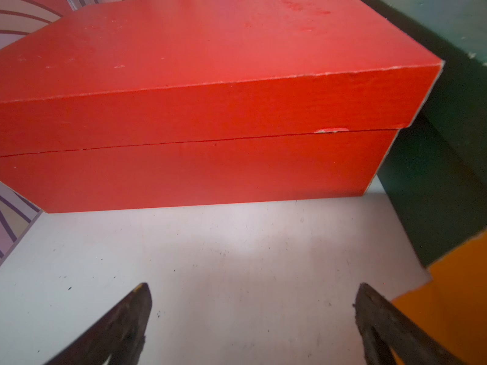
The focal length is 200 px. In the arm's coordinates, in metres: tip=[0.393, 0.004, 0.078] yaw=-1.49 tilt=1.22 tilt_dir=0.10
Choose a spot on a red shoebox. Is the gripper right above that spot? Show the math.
Red shoebox: pixel (154, 103)
Where the gripper would land: (255, 325)
Gap right in the picture ≈ -0.055 m
Gap up in the picture ≈ 0.088 m
Picture right, in the arm's axes = (cos(yaw), sin(yaw)) = (cos(-1.49), sin(-1.49)) = (0.081, -0.997)
Picture up, in the arm's axes = (-sin(yaw), cos(yaw)) = (0.997, 0.081)
Move = gap right * picture right + gap up * picture up = -0.055 * (0.081, -0.997) + 0.088 * (0.997, 0.081) = (0.083, 0.062) m
Target = tip + move = (0.393, 0.004) + (0.083, 0.062) = (0.476, 0.066) m
Distance to move = sqrt(0.083^2 + 0.062^2) = 0.104 m
Lined up (within 0.02 m)? 0.104 >= 0.02, so no
